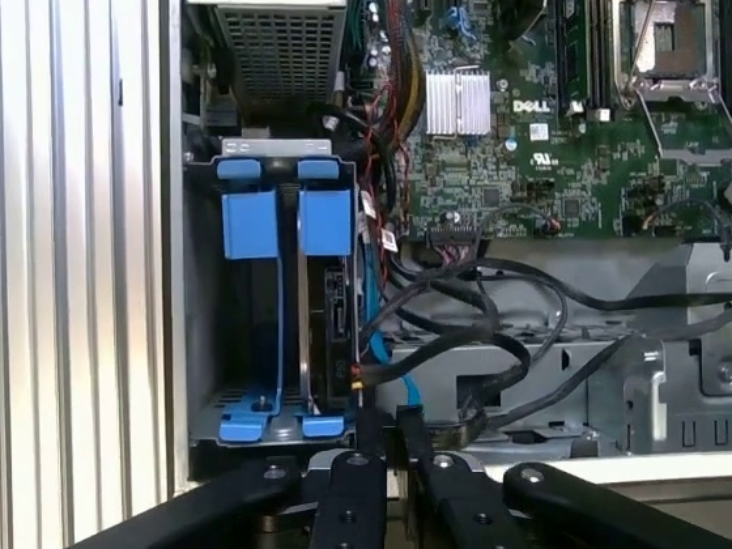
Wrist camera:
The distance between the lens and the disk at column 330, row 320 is 21.5 cm.
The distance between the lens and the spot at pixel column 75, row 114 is 34.2 cm.
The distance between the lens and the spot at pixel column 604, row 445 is 25.8 cm.
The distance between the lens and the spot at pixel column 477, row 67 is 35.4 cm.
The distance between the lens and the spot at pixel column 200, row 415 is 21.6 cm.
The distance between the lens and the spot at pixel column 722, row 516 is 21.6 cm.
